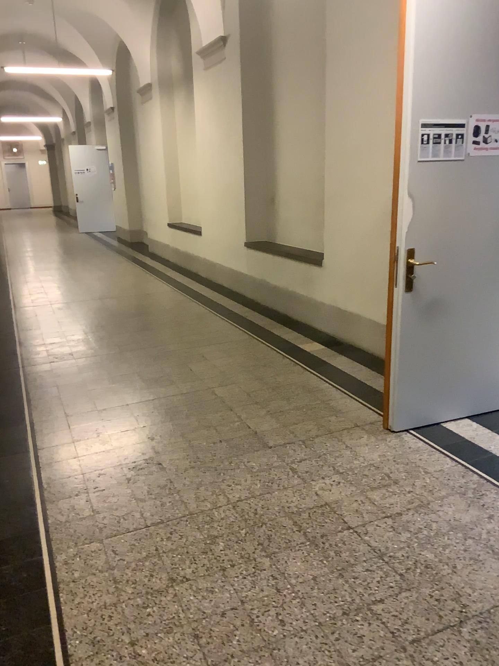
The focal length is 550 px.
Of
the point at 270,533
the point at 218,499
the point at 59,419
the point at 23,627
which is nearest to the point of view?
the point at 23,627

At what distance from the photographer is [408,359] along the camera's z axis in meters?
3.13

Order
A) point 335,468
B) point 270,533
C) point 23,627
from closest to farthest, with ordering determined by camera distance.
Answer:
point 23,627, point 270,533, point 335,468

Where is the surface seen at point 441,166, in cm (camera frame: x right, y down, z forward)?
(104, -85, 297)

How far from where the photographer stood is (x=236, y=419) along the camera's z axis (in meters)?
3.51

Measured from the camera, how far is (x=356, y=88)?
4.38 meters

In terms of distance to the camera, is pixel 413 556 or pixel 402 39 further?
pixel 402 39

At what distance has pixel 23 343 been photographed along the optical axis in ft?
15.9

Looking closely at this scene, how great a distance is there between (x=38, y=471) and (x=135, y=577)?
1.04 meters

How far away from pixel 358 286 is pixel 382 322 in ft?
1.51

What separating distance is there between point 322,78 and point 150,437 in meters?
3.50

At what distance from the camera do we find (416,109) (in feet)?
9.18

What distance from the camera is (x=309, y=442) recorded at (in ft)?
10.4

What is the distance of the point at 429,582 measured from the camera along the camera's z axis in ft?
6.77

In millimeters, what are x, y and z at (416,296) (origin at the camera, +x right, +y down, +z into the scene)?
(921, -160, 3045)

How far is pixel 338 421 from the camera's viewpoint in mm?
3420

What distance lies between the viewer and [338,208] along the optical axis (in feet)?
16.0

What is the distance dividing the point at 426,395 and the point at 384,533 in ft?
3.78

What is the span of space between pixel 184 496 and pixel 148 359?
80.6 inches

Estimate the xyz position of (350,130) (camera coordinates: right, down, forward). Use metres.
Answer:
(0.84, -1.60, 4.54)

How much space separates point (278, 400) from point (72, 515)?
1633mm

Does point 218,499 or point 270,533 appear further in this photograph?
point 218,499

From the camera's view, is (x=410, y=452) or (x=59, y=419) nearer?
(x=410, y=452)
